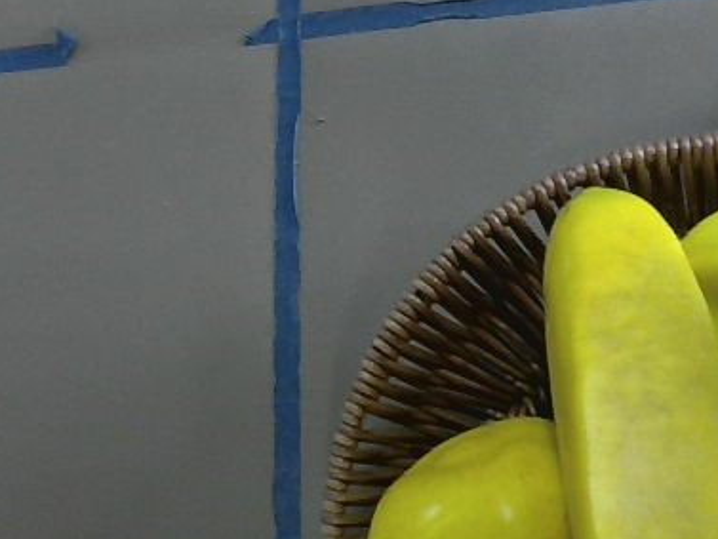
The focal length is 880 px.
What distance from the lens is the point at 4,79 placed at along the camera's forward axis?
354 mm

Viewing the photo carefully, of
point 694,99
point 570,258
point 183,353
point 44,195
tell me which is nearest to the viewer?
point 570,258

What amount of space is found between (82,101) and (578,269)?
216 millimetres

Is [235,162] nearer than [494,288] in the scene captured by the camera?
No

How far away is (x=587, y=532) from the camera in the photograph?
18.1 centimetres

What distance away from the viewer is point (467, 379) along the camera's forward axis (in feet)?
0.90

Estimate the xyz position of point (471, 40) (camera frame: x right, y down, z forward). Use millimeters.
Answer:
(40, -82, 315)

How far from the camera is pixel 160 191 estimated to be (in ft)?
1.09

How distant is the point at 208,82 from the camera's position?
335mm

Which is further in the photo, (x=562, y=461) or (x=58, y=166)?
(x=58, y=166)

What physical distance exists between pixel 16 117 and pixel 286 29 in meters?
0.11

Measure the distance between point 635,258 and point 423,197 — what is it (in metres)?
0.11

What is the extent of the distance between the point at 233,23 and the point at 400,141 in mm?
82

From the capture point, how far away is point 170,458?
314 mm

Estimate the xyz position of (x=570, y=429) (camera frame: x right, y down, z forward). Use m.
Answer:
(0.047, 0.036, 0.195)

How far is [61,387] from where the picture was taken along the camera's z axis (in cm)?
32.8

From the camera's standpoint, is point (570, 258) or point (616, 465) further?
point (570, 258)

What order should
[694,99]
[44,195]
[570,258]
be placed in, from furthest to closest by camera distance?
[44,195] > [694,99] > [570,258]

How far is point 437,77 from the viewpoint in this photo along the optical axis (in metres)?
0.32

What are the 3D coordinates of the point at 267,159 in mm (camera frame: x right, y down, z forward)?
(-33, -40, 325)

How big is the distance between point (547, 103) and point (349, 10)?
82 millimetres

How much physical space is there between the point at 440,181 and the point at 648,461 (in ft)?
0.49

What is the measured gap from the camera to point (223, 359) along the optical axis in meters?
0.32
